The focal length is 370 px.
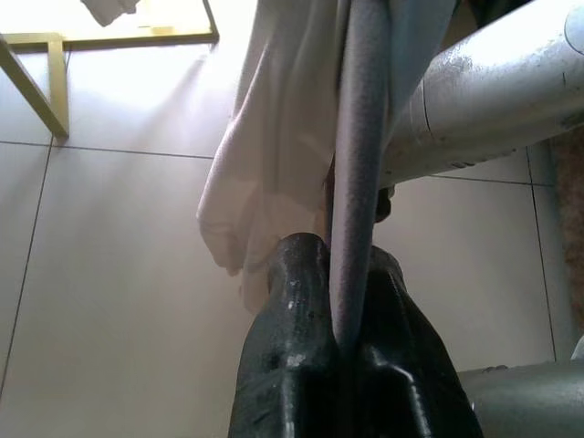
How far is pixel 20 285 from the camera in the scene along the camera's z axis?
698 millimetres

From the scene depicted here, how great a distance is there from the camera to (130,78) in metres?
0.803

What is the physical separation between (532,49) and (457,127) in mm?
64

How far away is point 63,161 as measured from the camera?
752 mm

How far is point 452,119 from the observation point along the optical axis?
0.266 metres

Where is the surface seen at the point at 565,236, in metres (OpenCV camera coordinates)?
(0.635, 0.046, 0.849)

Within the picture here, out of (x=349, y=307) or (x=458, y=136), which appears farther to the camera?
(x=458, y=136)

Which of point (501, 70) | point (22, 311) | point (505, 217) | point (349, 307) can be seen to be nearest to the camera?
point (349, 307)

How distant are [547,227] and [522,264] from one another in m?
0.118

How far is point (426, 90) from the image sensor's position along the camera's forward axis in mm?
276

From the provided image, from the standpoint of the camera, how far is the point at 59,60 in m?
0.810

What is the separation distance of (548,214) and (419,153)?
793 millimetres

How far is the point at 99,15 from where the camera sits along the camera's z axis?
18.71 inches

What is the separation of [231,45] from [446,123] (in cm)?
72.6

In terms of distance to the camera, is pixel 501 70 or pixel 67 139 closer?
pixel 501 70

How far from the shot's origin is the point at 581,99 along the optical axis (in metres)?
0.209

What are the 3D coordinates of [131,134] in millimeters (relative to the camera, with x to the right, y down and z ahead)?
(-354, -179, 782)

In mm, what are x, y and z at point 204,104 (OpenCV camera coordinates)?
(-204, -254, 818)

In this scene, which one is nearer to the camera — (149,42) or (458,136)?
(458,136)

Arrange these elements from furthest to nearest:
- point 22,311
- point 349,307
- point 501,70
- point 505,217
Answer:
point 505,217, point 22,311, point 501,70, point 349,307

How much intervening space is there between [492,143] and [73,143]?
796 millimetres

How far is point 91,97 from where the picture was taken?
78.4cm

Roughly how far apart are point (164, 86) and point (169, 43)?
0.368 feet
